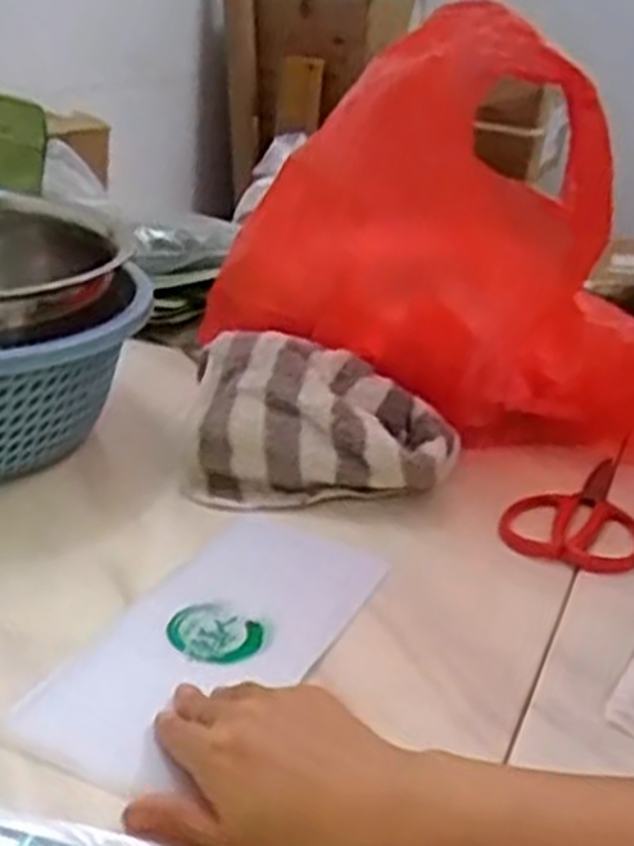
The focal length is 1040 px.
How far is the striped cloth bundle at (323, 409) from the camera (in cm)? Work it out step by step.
Endpoints: (196, 437), (460, 439)
Actual size ≈ 19.6 cm
Apparent size = sqrt((460 - 196)^2 + (439 - 437)^2) = 264 px
Distance = focal length * actual size / apparent size = 1040 * 19.6 / 264 = 77.2 cm
